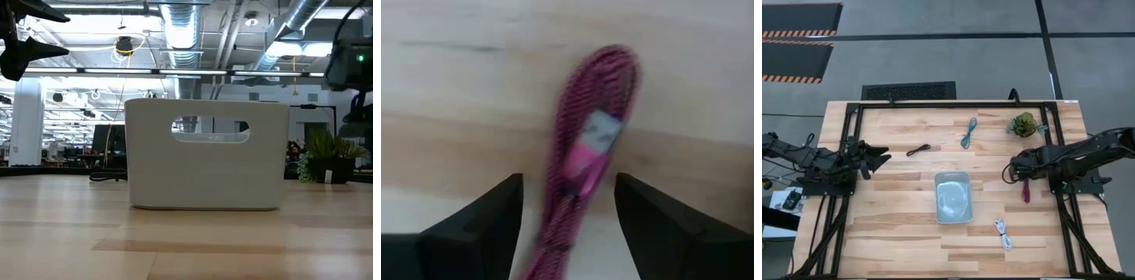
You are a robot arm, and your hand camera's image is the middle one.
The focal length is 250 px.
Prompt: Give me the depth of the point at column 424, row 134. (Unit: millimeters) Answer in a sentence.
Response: From where the picture was taken, the point at column 424, row 134 is about 103 mm away.

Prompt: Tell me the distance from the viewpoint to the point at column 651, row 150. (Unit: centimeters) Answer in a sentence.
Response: The point at column 651, row 150 lies at roughly 11.3 cm from the camera.

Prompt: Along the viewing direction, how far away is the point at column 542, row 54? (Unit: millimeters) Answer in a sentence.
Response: Seen from the camera, the point at column 542, row 54 lies at a depth of 98 mm.

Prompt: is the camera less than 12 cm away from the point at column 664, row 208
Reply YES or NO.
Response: YES

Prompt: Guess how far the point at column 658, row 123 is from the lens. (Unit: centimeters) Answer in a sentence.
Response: Looking through the camera, the point at column 658, row 123 is about 11.0 cm away.

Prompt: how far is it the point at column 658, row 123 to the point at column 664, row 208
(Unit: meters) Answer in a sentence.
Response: The point at column 664, row 208 lies at a distance from the point at column 658, row 123 of about 0.046 m.

